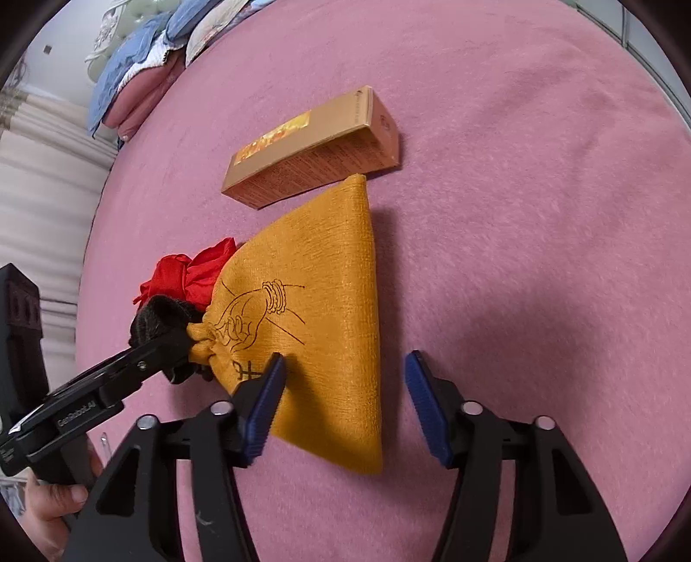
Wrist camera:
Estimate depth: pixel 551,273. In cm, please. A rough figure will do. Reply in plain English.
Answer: The camera is 10 centimeters from pixel 551,273.
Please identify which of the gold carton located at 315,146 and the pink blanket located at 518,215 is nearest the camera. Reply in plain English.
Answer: Should be the pink blanket.
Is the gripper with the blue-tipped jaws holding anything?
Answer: No, its blue-tipped jaws are open and do not appear to be gripping anything.
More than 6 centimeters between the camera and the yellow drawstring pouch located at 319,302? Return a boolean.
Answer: true
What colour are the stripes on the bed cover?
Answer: The bed cover is plain, not striped.
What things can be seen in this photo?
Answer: A mustard-yellow cloth pouch, a small box, red and black fabric items, folded bedding, a curtain, a hand and black gripper parts are in view on and around a pink bed.
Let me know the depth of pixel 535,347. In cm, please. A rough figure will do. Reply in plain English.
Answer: Approximately 10 centimeters.
